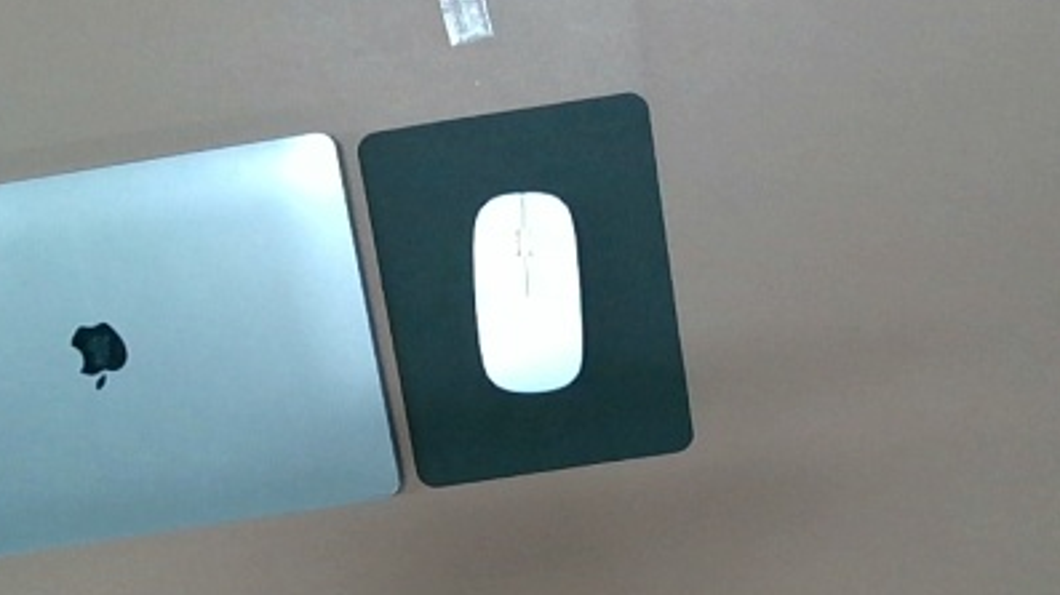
the white mouse physical width - 60mm
the closed silver laptop distance from viewpoint - 588mm
the white mouse span - 112mm
lens-to-small scrap distance - 565mm
